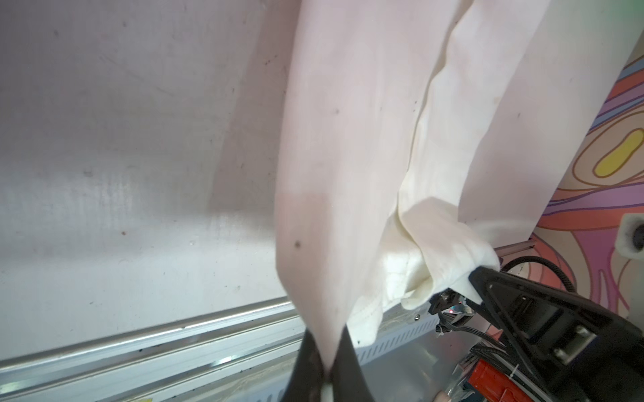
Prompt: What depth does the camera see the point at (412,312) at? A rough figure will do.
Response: 31 cm.

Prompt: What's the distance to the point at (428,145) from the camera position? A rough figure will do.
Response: 18 cm.

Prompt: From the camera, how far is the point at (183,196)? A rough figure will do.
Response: 11 cm.

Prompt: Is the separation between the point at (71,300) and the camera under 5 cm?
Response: Nope.

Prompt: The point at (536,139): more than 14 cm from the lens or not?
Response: Yep.

